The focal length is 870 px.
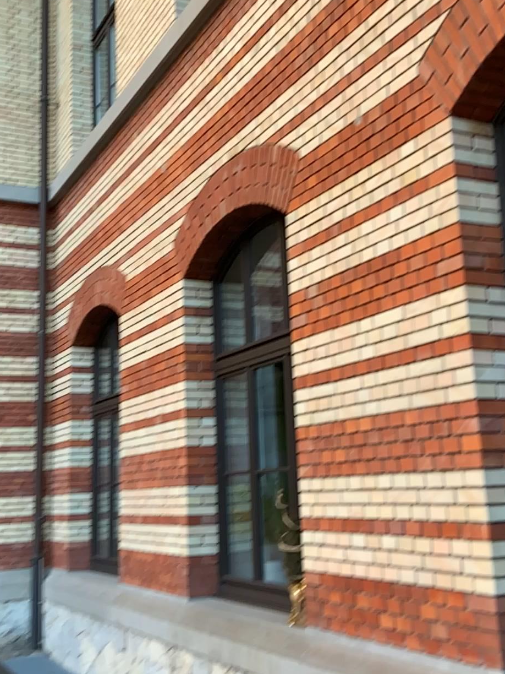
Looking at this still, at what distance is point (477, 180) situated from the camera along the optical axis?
12.5 ft

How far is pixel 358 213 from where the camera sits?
176 inches

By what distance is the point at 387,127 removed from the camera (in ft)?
14.2

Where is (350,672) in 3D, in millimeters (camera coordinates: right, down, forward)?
(462, 1575, 4183)

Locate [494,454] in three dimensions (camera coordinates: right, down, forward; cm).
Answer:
(101, 49, 363)

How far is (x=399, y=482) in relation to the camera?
159 inches

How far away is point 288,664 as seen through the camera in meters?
4.57

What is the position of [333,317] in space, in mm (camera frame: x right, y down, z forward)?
(433, -104, 4630)

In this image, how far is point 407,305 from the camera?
406cm

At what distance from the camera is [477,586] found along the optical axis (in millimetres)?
3584

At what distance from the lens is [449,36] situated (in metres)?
3.91

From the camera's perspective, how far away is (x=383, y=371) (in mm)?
4199
